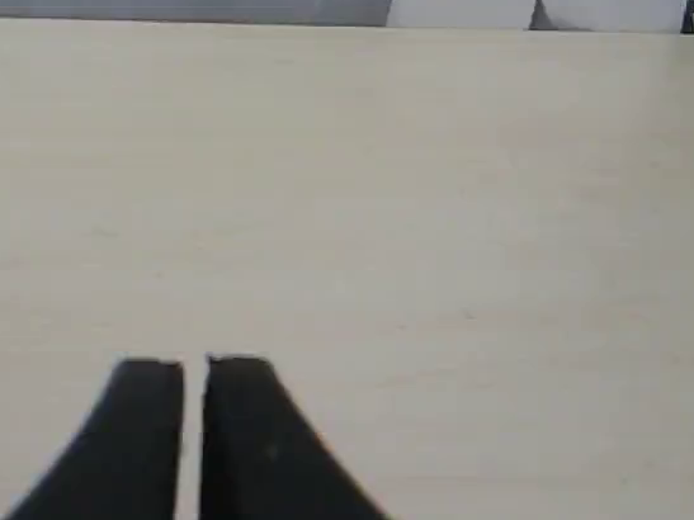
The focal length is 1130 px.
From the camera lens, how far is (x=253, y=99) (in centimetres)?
62.5

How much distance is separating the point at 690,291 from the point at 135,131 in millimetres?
270

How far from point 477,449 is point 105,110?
11.02 inches

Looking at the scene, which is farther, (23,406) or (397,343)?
(397,343)

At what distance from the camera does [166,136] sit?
1.868 ft

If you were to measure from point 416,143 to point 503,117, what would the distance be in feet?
0.23

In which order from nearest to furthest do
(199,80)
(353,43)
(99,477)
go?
(99,477) → (199,80) → (353,43)

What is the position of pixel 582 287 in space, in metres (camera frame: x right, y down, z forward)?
(0.101, 0.011, 0.518)

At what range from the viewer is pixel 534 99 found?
2.265ft

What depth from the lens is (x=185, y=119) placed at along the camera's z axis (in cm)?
59.0

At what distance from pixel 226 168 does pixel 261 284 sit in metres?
0.10

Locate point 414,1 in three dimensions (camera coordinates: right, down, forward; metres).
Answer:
(0.045, -0.174, 0.774)

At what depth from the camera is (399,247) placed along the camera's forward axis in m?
0.52

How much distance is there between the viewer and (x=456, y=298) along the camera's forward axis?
19.35 inches

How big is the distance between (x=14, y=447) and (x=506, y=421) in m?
0.18

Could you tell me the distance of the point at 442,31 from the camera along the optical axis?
762mm

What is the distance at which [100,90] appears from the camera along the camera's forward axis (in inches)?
23.69

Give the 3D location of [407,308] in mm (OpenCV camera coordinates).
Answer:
(24, 20, 477)

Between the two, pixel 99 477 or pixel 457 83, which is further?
pixel 457 83

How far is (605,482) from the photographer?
412 millimetres

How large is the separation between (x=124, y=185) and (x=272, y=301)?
10.5 cm

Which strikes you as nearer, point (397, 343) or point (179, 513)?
point (179, 513)

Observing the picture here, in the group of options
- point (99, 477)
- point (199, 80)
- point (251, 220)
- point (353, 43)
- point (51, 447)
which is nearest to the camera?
point (99, 477)
